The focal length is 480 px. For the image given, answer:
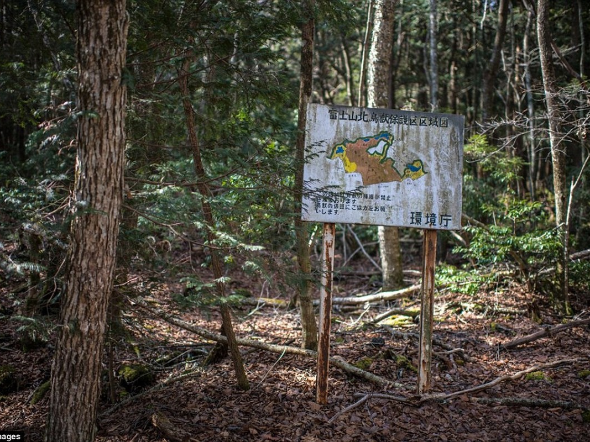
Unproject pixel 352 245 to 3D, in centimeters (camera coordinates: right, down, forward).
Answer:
(191, 80, 1612)

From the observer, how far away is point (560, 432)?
5566mm

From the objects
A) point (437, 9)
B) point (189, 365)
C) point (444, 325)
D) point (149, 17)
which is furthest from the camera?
point (437, 9)

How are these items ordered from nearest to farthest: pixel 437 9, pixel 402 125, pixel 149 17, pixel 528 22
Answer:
pixel 149 17 → pixel 402 125 → pixel 528 22 → pixel 437 9

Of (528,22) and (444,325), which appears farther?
(528,22)

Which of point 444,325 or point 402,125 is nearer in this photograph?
point 402,125

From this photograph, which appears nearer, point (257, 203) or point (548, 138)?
point (257, 203)

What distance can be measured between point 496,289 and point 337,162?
5.54 meters

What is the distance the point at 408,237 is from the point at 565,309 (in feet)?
26.2

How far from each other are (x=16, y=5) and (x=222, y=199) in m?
3.87

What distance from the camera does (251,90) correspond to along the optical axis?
20.6 feet

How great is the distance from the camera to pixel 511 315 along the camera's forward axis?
30.3 ft

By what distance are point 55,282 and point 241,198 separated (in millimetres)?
2290

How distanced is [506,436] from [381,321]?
4.17 meters

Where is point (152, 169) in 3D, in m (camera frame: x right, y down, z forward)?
(-2.12, -0.76, 7.16)

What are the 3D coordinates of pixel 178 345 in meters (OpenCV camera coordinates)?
(-1.95, 2.08, 8.04)

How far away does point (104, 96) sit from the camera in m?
4.39

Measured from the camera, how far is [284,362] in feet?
24.3

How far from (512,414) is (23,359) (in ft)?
22.2

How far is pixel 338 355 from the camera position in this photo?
769cm

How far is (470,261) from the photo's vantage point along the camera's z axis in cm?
1057

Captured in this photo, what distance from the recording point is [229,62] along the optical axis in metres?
6.44

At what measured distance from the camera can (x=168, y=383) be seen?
6.73 m
